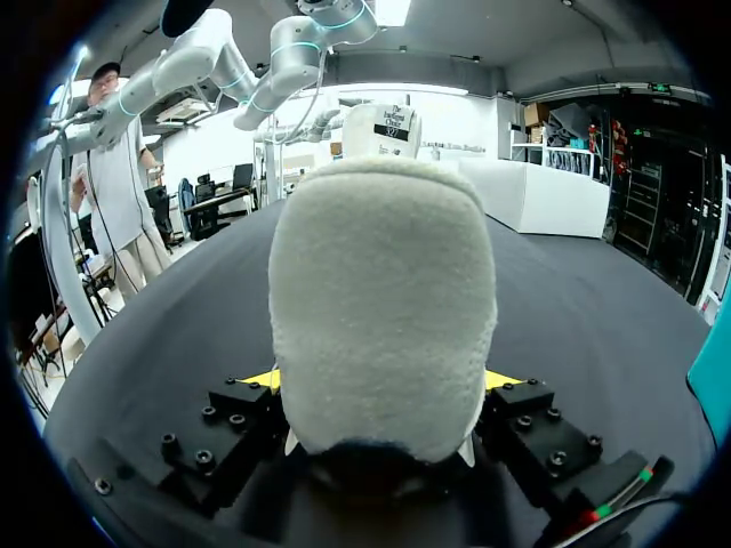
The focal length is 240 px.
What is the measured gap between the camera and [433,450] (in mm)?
54

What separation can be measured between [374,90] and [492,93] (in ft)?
7.985

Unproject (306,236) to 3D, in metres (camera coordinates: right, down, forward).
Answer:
(-0.017, -0.010, 0.053)

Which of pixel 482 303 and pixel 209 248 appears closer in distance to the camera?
pixel 482 303

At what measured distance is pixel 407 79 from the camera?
332.9 centimetres

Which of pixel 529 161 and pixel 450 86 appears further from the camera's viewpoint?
pixel 529 161

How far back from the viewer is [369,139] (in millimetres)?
162

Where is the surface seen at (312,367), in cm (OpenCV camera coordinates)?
(-1.7, 2.1, 5.4)

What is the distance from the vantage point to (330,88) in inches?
135.08

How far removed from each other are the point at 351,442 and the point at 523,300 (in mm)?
219

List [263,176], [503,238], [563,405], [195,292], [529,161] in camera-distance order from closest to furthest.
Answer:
1. [563,405]
2. [195,292]
3. [503,238]
4. [263,176]
5. [529,161]

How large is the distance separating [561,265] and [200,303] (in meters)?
0.480

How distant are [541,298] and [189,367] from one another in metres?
0.334

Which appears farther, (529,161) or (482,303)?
(529,161)

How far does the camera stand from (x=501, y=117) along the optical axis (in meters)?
3.595

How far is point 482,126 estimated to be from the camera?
3.745 meters

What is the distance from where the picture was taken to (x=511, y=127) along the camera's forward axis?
361.6cm

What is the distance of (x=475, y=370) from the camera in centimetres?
5.5

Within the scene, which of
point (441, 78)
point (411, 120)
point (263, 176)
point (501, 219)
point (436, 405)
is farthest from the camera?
point (441, 78)

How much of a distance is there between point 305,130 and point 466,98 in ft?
12.892

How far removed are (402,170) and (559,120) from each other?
153.58 inches

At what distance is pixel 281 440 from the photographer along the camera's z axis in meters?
0.073

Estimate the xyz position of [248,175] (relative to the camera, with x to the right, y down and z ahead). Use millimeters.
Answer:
(-1284, -1012, 1873)
